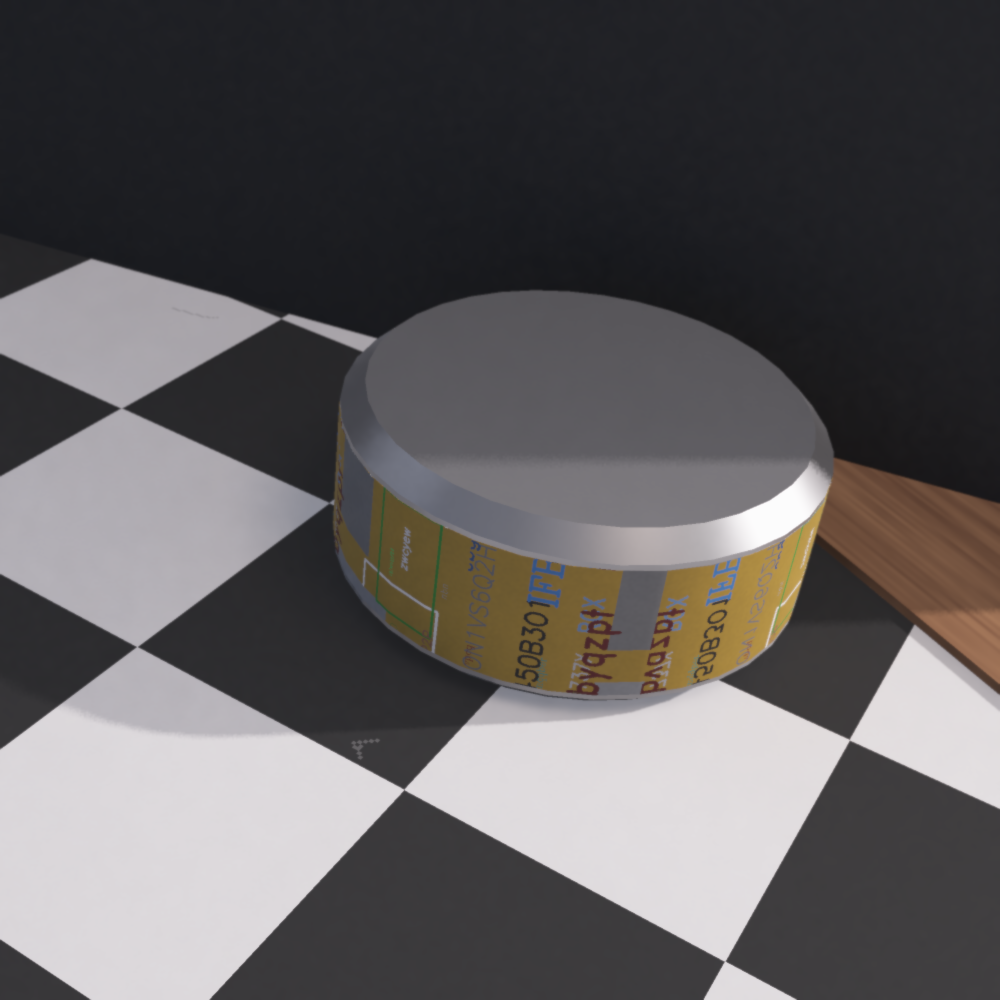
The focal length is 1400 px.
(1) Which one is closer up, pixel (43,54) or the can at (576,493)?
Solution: can at (576,493)
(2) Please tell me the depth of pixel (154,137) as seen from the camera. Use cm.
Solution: 31.1
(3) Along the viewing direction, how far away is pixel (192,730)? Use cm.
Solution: 21.2
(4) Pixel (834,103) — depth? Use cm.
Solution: 25.7
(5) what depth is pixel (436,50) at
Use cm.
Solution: 27.8
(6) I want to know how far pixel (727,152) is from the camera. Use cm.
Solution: 26.8
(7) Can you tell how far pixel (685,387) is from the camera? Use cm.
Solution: 24.4
